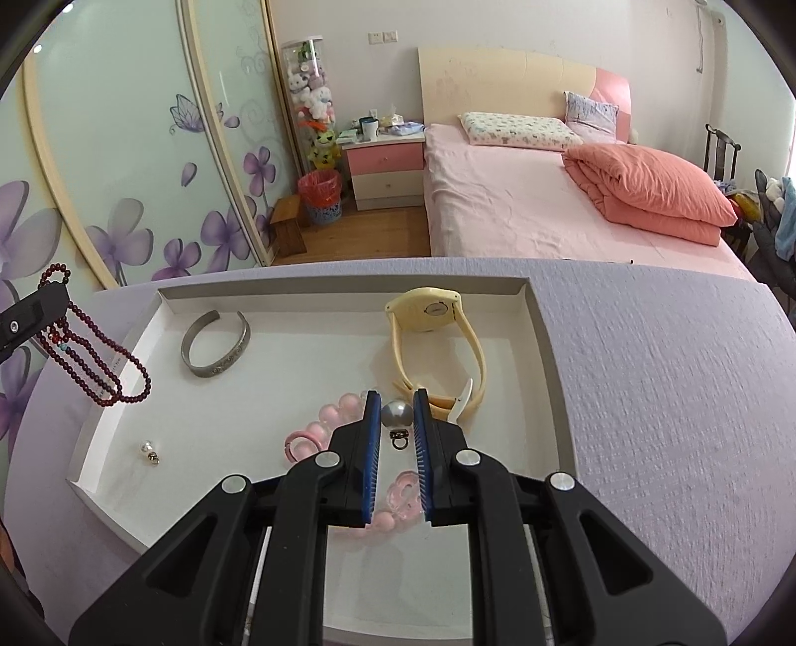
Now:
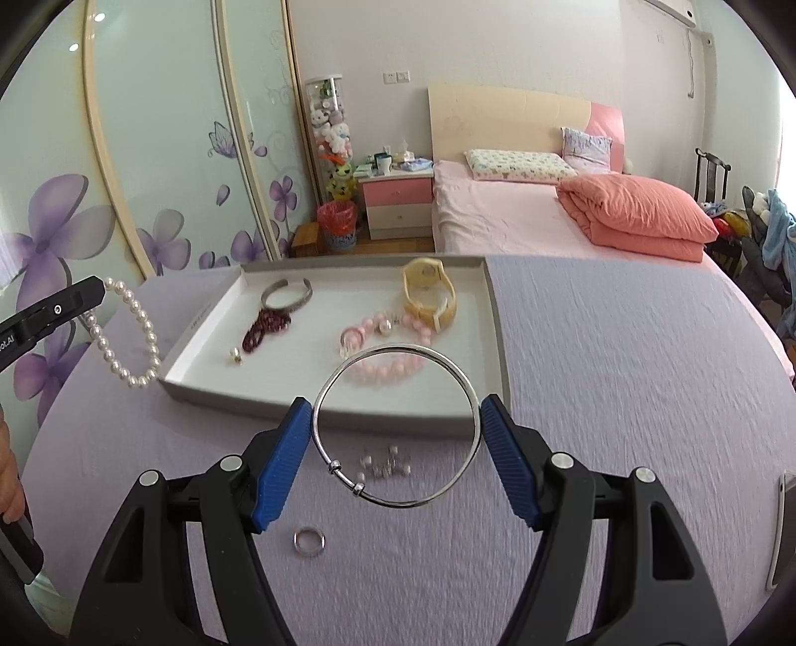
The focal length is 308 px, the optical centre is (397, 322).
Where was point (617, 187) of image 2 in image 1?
[635, 160]
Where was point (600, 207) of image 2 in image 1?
[617, 181]
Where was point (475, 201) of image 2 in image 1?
[473, 168]
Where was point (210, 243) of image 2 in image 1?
[176, 230]
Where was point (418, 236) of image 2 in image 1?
[408, 205]
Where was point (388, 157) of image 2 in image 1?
[375, 121]
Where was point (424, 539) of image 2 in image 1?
out of view
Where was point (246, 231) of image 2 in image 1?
[218, 211]
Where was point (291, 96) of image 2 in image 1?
[267, 63]
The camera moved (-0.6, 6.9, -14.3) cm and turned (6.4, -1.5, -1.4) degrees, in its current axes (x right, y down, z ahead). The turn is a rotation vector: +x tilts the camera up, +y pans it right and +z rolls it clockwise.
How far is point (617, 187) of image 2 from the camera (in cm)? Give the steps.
Same point in image 1: (635, 160)
Lens distortion: too large to triangulate
Estimated depth ≈ 90.7 cm
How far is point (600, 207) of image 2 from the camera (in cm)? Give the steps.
Same point in image 1: (617, 181)
Lens distortion: too large to triangulate
Estimated depth ≈ 91.6 cm
